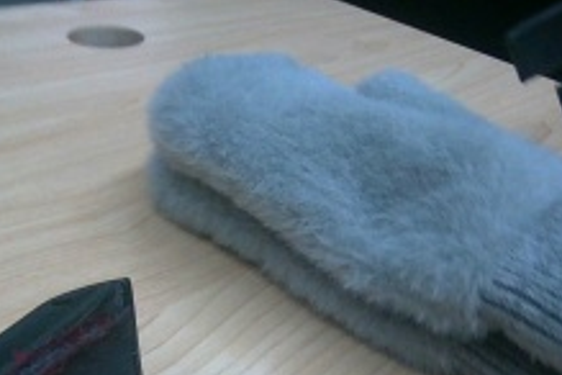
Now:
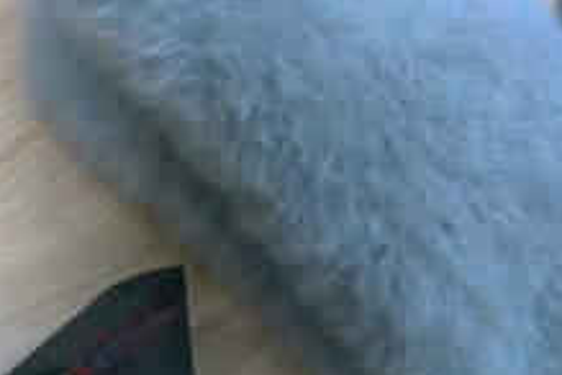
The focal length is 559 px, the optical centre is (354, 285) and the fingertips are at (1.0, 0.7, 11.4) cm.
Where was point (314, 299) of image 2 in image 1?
[304, 249]
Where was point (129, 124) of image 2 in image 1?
[195, 191]
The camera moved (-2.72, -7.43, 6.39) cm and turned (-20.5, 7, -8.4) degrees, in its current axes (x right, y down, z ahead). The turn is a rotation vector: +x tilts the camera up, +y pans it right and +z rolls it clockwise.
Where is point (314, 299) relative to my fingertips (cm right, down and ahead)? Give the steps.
In image 1: (304, 249)
Lens distortion: small
With the camera's turn undone = (304, 249) rotated by (20.5, -7, 8.4) degrees = (248, 18)
Disparity in y = 18 - 299 = -281 px
Pixels from centre = 18 - 285 = -267 px
Depth = (focal length × move down - pixels from centre × move ahead) / disparity = (559 × (-7.43) - (-267) × 6.39) / (-281) = (-4153.37 - (-1706.13)) / (-281) = -2447.24 / (-281) = 8.7 cm
Right of the camera = (x - centre x) × depth / focal length = (314 - 354) × 8.7 / 559 = -0.6 cm
Down from the camera = (y - centre y) × depth / focal length = (299 - 285) × 8.7 / 559 = 0.2 cm
From the fingertips = (right, down, depth) - fingertips = (-0.6, 0.2, 8.7) - (1.0, 0.7, 11.4) = (-1.6, -0.5, -2.7) cm
If I closed now, would that point be between the fingertips? maybe
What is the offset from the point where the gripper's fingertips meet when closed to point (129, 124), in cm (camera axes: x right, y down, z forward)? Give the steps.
In image 1: (195, 191)
Lens distortion: small
With the camera's turn undone = (195, 191) rotated by (20.5, -7, 8.4) degrees = (122, -83)
Disparity in y = -83 - 124 = -207 px
Pixels from centre = -83 - 285 = -368 px
Depth = (focal length × move down - pixels from centre × move ahead) / disparity = (559 × (-7.43) - (-368) × 6.39) / (-207) = (-4153.37 - (-2351.52)) / (-207) = -1801.85 / (-207) = 8.7 cm
Right of the camera = (x - centre x) × depth / focal length = (129 - 354) × 8.7 / 559 = -3.5 cm
Down from the camera = (y - centre y) × depth / focal length = (124 - 285) × 8.7 / 559 = -2.5 cm
From the fingertips = (right, down, depth) - fingertips = (-3.5, -2.5, 8.7) - (1.0, 0.7, 11.4) = (-4.5, -3.2, -2.7) cm
If I closed now, would that point be between the fingertips? no
